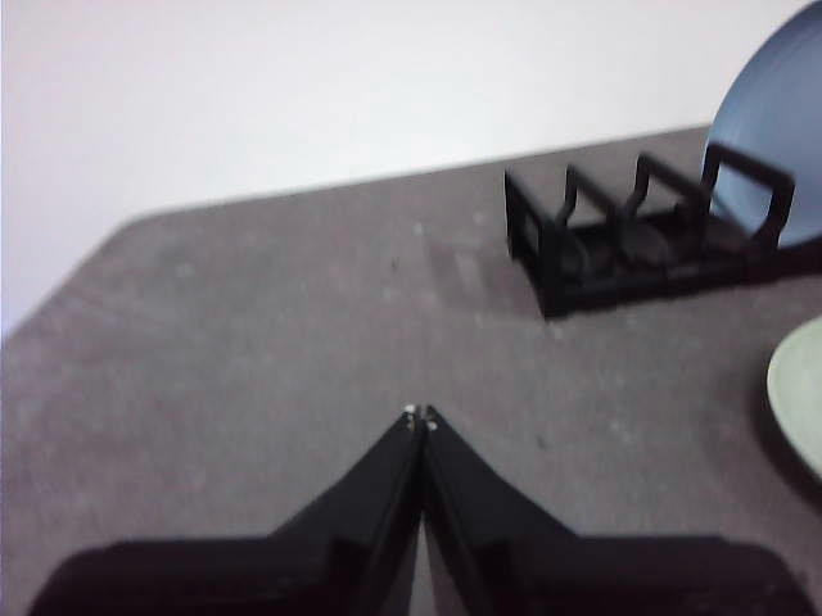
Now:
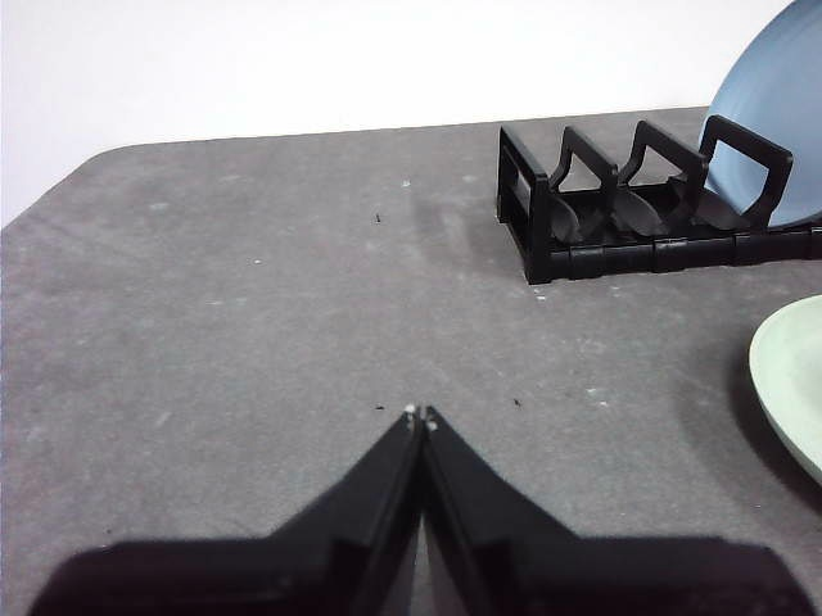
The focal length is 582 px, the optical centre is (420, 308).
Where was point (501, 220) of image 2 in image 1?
[513, 258]
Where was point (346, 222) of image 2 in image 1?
[363, 272]
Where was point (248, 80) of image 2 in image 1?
[262, 141]
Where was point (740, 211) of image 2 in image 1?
[748, 233]
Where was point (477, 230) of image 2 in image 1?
[491, 270]
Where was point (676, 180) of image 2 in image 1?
[682, 207]
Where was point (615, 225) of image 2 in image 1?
[625, 256]
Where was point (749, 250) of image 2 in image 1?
[761, 271]
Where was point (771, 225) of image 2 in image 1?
[781, 244]
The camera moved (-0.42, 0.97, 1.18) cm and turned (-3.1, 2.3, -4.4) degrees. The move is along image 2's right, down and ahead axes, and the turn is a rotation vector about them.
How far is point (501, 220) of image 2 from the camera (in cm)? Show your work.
Same point in image 1: (513, 258)
Lens distortion: small
Corrected for the turn = (513, 258) rotated by (3.1, -2.3, 4.4) degrees = (494, 233)
Disparity in y = 233 − 220 = 13 px
Pixels from centre = 233 − 308 = -75 px
Depth = (focal length × move down − pixels from centre × move ahead) ÷ disparity = (582 × 0.97 − (-75) × 1.18) ÷ 13 = (564.54 − (-88.5)) ÷ 13 = 653.04 ÷ 13 = 50.2 cm
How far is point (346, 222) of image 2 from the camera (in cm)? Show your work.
Same point in image 1: (363, 272)
Lens distortion: small
Corrected for the turn = (363, 272) rotated by (3.1, -2.3, 4.4) degrees = (343, 235)
Disparity in y = 235 − 222 = 13 px
Pixels from centre = 235 − 308 = -73 px
Depth = (focal length × move down − pixels from centre × move ahead) ÷ disparity = (582 × 0.97 − (-73) × 1.18) ÷ 13 = (564.54 − (-86.14)) ÷ 13 = 650.68 ÷ 13 = 50.1 cm
